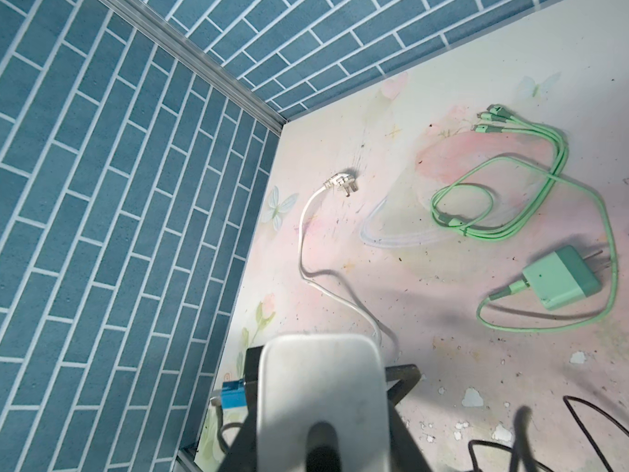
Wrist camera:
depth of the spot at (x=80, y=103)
The camera is 54.0 cm from the spot at (x=80, y=103).
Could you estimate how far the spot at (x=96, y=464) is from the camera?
Roughly 53.8 cm from the viewpoint.
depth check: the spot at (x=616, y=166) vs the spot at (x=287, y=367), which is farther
Probably the spot at (x=616, y=166).
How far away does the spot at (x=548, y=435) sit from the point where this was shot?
26.5 cm.
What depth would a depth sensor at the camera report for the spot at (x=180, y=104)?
I'd estimate 66.1 cm.
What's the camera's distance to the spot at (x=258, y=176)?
The depth is 79.5 cm.
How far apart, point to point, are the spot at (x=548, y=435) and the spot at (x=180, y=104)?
They're about 75.3 cm apart.
